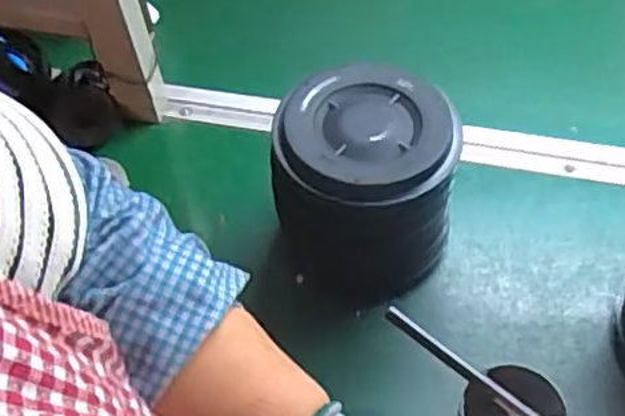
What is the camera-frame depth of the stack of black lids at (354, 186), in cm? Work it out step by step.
Edge pixels: (365, 65), (365, 307)
Actual size across the view: about 19.0 cm
Size in the image = 307 - 65 = 242 px
Focal length: about 750 px
Depth = focal length * actual size / size in the image = 750 * 19.0 / 242 = 58.9 cm
